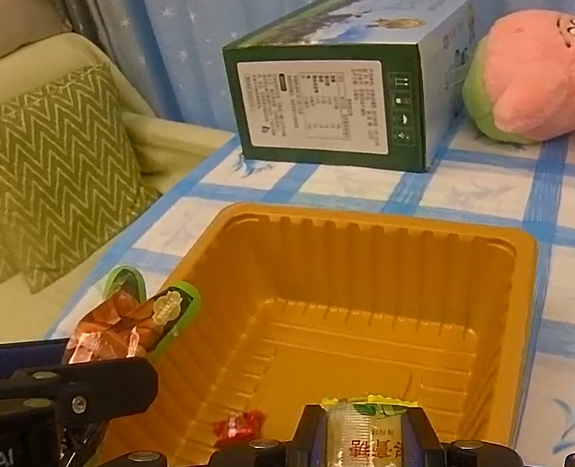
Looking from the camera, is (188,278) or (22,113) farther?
(22,113)

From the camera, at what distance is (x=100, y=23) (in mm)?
1325

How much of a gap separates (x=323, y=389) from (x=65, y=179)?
0.954m

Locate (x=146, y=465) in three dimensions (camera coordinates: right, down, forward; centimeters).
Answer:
(-2.5, 3.9, 8.7)

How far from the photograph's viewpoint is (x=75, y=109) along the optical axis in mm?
1120

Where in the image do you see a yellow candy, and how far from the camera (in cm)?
(363, 454), 12.3 cm

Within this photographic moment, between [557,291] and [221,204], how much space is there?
313 millimetres

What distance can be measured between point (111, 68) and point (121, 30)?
3.97 inches

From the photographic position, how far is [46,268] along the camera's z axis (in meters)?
1.096

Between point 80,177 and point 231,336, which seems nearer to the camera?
point 231,336

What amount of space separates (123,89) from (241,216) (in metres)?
1.100

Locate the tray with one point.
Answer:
(519,310)

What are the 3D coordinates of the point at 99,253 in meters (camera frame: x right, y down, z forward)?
(-0.414, 0.036, 1.158)

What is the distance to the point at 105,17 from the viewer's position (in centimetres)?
130.1

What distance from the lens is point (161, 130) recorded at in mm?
1238

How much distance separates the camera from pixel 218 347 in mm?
355

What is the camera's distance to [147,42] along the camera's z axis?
131.1 centimetres

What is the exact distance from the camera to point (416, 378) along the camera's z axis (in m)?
0.316

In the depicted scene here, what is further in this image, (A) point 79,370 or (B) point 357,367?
(B) point 357,367
